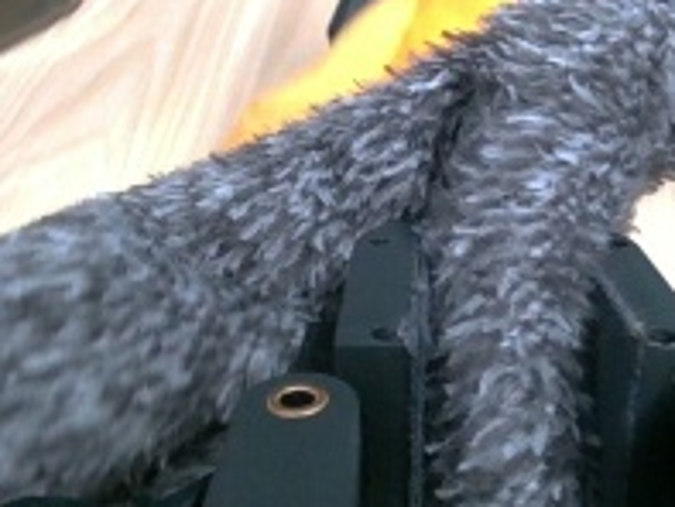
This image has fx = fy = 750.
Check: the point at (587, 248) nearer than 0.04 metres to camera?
nope

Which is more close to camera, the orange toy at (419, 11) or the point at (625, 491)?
point at (625, 491)

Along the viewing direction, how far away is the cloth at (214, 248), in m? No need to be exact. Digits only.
0.10

